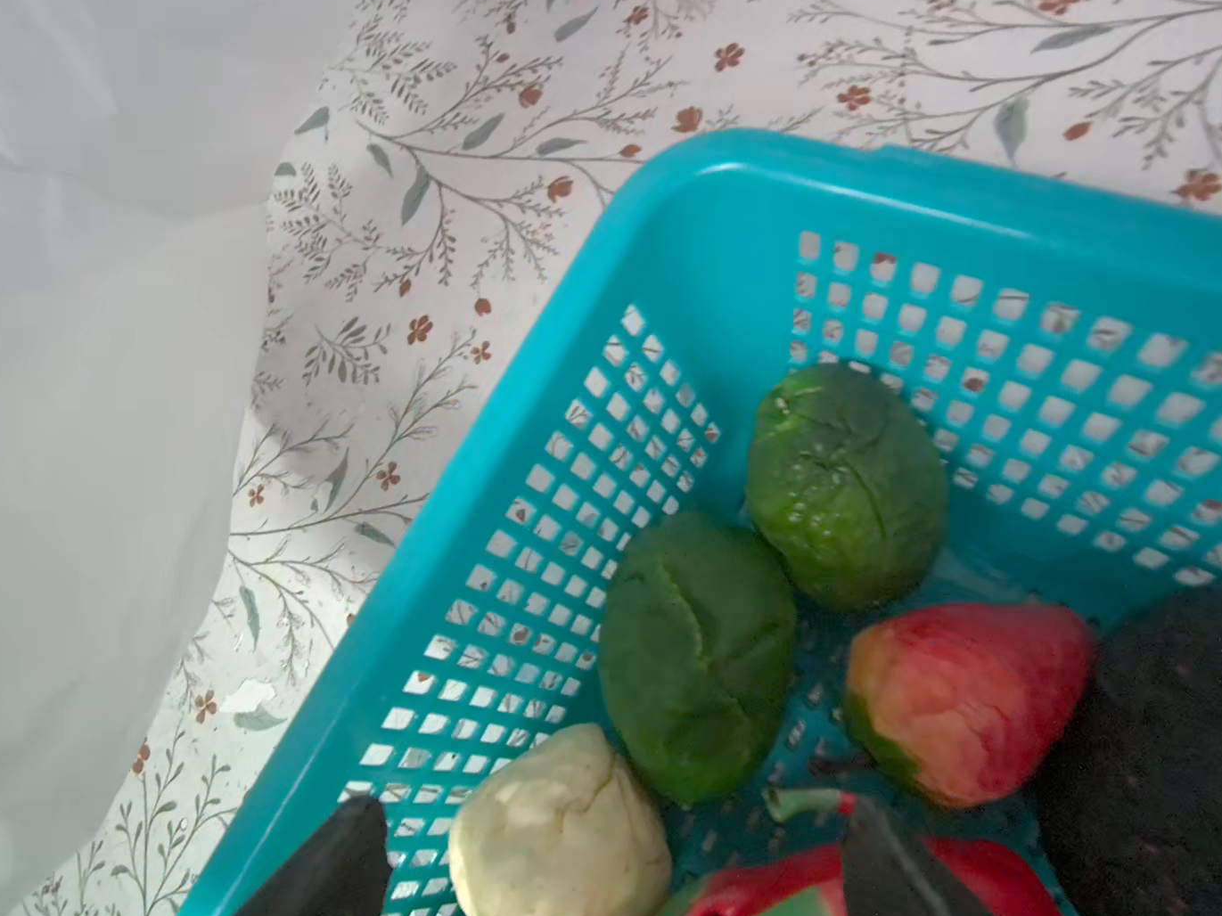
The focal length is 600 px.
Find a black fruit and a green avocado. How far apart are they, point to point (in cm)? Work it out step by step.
Black fruit: at (1211, 767), depth ≈ 13.6 cm
Green avocado: at (846, 485), depth ≈ 16.8 cm
Offset across the image ≈ 9.3 cm
Depth offset = 16.8 - 13.6 = 3.2 cm
Straight-line distance = sqrt(offset across the image^2 + depth offset^2) = sqrt(9.3^2 + 3.2^2) = 9.8 cm
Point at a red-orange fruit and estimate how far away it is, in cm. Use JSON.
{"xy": [971, 703], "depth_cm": 14.6}
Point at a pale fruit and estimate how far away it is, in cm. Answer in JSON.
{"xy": [562, 861], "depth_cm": 15.1}
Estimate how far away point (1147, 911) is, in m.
0.140
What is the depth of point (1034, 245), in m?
0.133
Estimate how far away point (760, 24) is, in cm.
31.6
